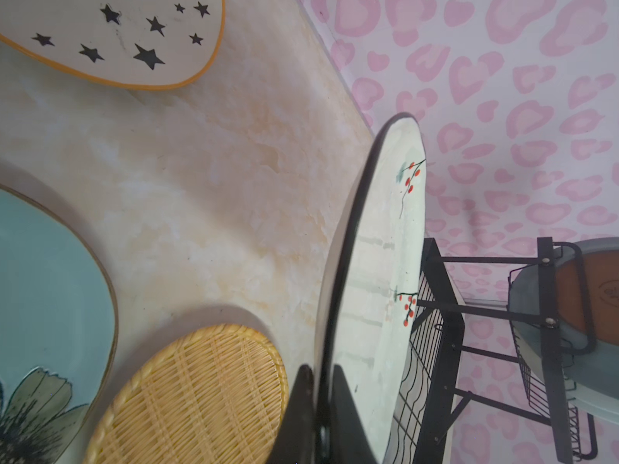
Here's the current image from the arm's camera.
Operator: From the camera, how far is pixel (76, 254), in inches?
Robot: 7.1 in
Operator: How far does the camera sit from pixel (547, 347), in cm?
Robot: 28.7 cm
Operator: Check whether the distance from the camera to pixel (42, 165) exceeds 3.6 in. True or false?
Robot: true
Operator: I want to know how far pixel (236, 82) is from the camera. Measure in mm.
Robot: 303 mm
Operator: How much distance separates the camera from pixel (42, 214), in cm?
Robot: 17.0 cm
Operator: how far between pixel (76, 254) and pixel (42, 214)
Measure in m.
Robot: 0.029 m
